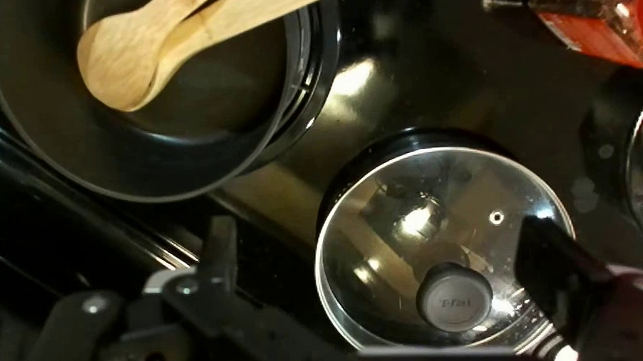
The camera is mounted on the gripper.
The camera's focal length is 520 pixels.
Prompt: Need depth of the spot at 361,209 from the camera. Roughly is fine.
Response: 44 centimeters.

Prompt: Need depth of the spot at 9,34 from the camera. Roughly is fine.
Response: 34 centimeters.

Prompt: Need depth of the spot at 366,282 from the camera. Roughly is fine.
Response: 47 centimeters.

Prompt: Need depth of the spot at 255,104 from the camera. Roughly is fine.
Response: 41 centimeters.

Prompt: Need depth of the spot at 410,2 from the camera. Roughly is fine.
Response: 39 centimeters.

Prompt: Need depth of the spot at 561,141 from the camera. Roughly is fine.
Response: 43 centimeters.

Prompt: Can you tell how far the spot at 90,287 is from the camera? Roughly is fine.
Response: 46 centimeters.

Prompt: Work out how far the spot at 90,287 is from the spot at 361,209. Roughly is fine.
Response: 25 centimeters.

